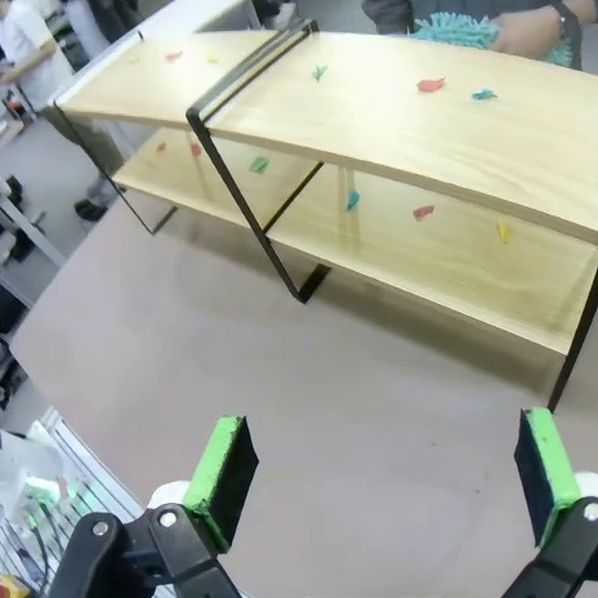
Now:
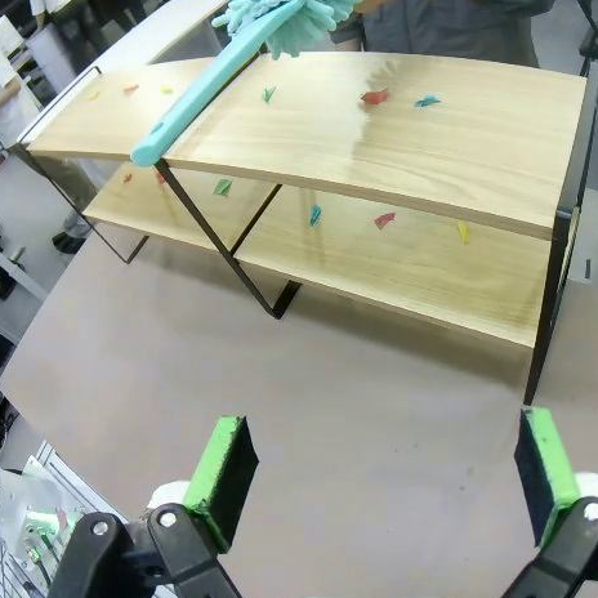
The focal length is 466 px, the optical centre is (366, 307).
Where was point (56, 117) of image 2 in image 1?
[93, 79]
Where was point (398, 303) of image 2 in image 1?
[432, 297]
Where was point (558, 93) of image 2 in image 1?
out of view
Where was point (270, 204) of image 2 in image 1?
[307, 184]
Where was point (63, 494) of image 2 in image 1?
[66, 462]
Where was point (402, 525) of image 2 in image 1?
[412, 523]
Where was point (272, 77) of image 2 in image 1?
[323, 56]
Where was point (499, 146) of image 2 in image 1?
[554, 146]
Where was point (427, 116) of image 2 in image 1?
[481, 109]
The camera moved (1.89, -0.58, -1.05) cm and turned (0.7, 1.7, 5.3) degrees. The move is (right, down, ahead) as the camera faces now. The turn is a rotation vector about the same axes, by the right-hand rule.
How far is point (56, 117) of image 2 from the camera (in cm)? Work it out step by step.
In image 1: (93, 79)
Lens distortion: too large to triangulate
Depth by eye ~ 63.8 cm
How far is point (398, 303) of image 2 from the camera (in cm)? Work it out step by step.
In image 1: (432, 297)
Lens distortion: small
Without the rotation = (432, 297) rotated by (-0.7, -1.7, -5.3) degrees = (417, 297)
Shift in x = 417 - 398 = 19 px
Pixels from centre = 417 - 366 = 51 px
Depth = (focal length * move right - pixels from centre * move ahead) / shift = (466 * 1.89 - 51 * (-1.05)) / 19 = (880.74 - (-53.55)) / 19 = 934.29 / 19 = 49.2 cm
